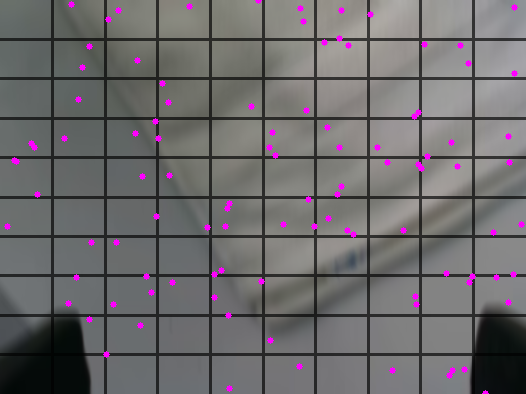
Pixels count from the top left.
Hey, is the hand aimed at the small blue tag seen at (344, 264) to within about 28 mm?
No.

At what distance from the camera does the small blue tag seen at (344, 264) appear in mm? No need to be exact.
259 mm.

